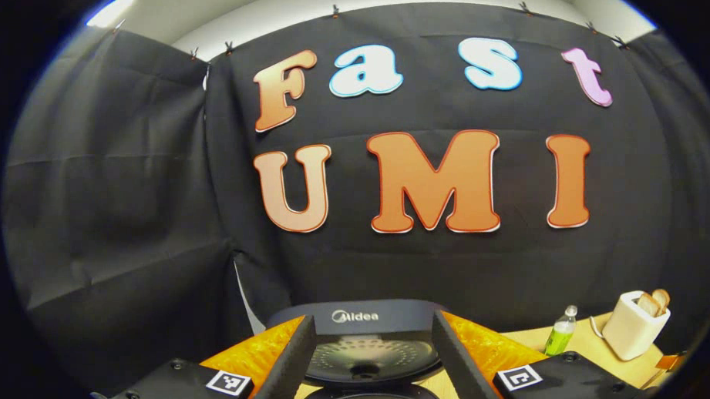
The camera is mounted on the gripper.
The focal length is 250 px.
**Question:** For my depth test, please say which of the spot at pixel (x=160, y=163) and the spot at pixel (x=495, y=155) is the farther object.
**Answer:** spot at pixel (x=160, y=163)

**Question:** Which of these two is further from the camera: the spot at pixel (x=314, y=248), the spot at pixel (x=366, y=182)?
**Answer:** spot at pixel (x=314, y=248)

**Question:** The spot at pixel (x=223, y=332) is how far from the camera, in cm? Roughly is fine.
**Answer:** 76

